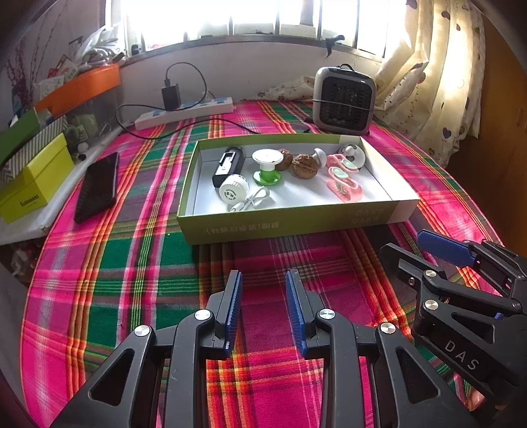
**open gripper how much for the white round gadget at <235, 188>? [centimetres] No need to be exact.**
3 centimetres.

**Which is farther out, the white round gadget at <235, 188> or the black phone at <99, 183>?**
The black phone.

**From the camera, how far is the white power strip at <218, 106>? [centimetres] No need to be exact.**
41 centimetres.

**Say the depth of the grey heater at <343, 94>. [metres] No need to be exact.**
0.29 metres.

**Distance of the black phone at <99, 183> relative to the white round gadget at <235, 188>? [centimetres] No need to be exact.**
23 centimetres.

